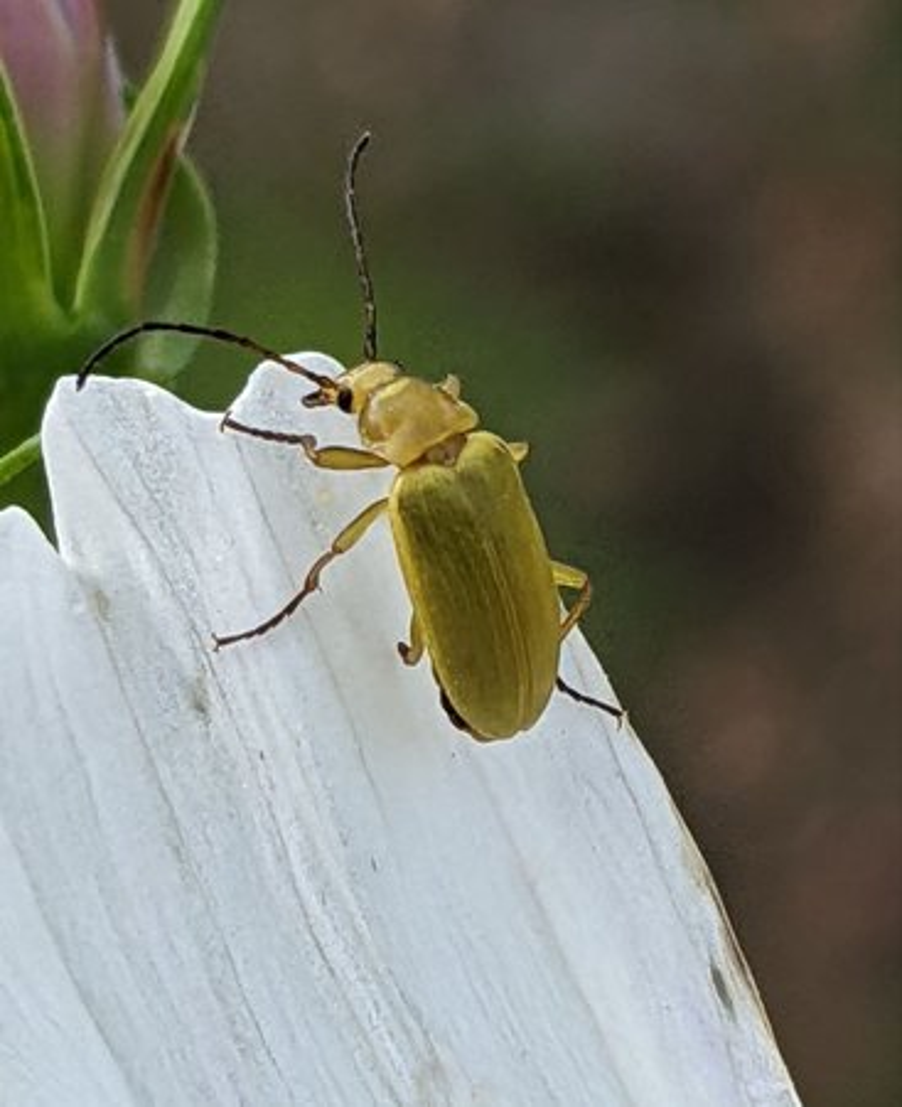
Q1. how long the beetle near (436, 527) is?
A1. 1.2 centimetres

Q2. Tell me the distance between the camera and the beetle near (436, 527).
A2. 7.6 centimetres

